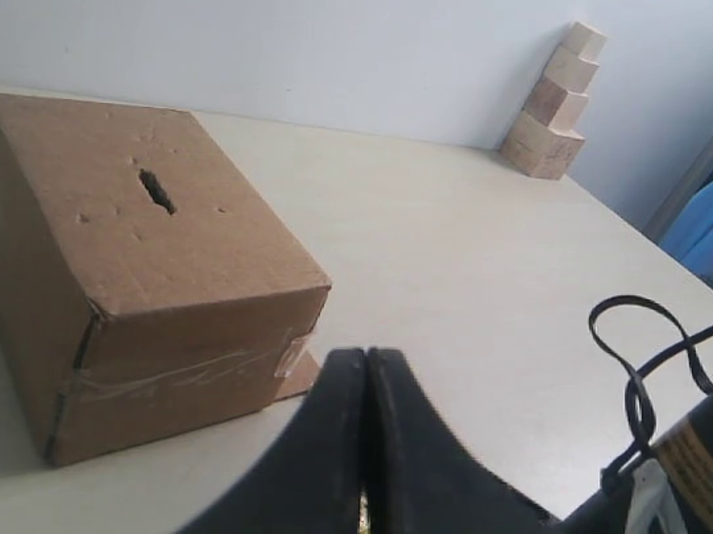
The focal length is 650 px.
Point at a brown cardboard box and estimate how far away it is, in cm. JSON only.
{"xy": [154, 298], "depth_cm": 29.2}
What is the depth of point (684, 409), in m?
0.62
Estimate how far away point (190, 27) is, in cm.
66.6
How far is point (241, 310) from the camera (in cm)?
32.3
